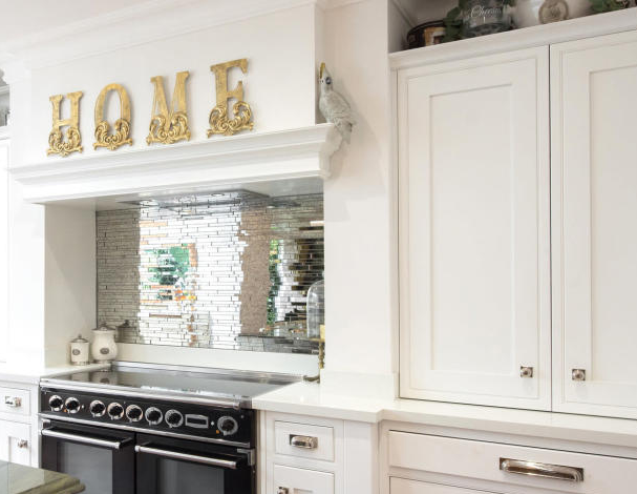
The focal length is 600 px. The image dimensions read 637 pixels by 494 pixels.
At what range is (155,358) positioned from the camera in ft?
10.7

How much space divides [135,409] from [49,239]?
1.19m

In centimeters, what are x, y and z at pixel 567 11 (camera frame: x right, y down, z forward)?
(85, -81, 218)

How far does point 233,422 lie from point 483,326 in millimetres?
1008

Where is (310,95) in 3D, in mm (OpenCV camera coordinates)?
(-36, -582, 2387)

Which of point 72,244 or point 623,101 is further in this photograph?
point 72,244

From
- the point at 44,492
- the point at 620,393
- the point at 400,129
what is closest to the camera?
the point at 44,492

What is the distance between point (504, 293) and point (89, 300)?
236 cm

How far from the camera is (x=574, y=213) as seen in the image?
2.09 meters

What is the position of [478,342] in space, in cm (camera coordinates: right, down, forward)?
(58, 35, 220)

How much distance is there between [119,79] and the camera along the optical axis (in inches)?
111

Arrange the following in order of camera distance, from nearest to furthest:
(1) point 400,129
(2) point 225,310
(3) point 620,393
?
(3) point 620,393 → (1) point 400,129 → (2) point 225,310

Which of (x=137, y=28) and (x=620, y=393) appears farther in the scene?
(x=137, y=28)

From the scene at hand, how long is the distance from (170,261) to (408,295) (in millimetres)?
1485

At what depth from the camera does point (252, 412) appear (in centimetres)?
228

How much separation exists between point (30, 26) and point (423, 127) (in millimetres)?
1934

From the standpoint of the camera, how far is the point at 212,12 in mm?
2602

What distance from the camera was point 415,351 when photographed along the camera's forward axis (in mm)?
2301

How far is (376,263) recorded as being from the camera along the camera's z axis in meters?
2.33

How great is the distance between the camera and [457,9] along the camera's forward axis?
2.35 metres

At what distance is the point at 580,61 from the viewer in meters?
2.12

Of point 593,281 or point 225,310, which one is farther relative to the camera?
point 225,310

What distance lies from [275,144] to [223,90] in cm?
38
